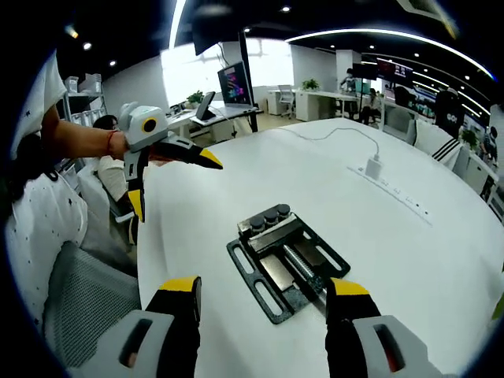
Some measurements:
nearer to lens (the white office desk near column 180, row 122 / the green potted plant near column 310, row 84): The white office desk.
